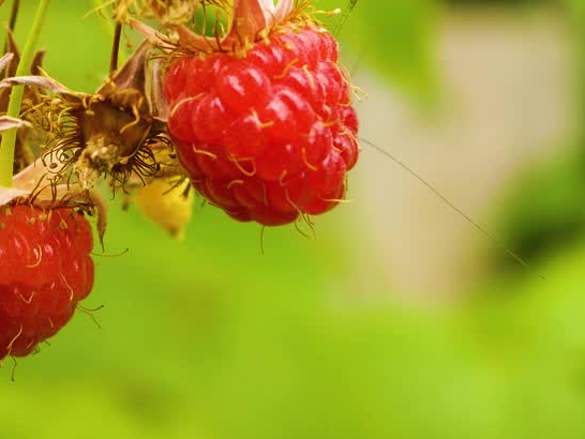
Q1. Could you estimate how far the raspberry at (266, 125) is from the camera, in centimetres?
A1. 15.8 centimetres.

Q2. For the log: distance between the raspberry cluster at (111, 137) and the raspberry at (266, 125), in centimetres?
A2. 1.3 centimetres.

Q3. Find the distance between the green stem at (18, 90) and the camera. (in centimetres)
A3. 16.1 centimetres.

Q4. Tell me the distance from the viewpoint to the surface at (166, 71). (in centimetres)
A4. 16.2 centimetres.

Q5. Estimate how far the surface at (205, 127) lies from the green stem at (18, 90) in the physical scene. (in centimetres)
A5. 1.6 centimetres.

Q6. I'd like the distance from the camera to the raspberry cluster. (in centimetres)
A6. 15.7 centimetres.

Q7. Tell me the distance from the viewpoint to the surface at (245, 144). (in centimetres)
A7. 15.8 centimetres.

